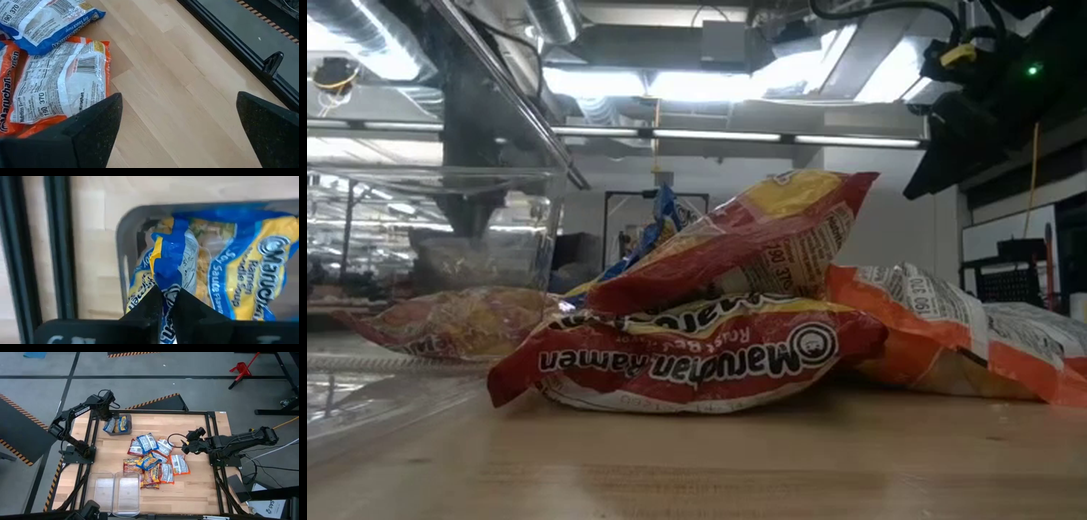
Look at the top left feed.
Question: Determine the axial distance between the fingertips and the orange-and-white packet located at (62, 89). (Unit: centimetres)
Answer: 7.5 centimetres

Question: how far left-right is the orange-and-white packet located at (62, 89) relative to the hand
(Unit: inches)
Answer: left by 4.8 inches

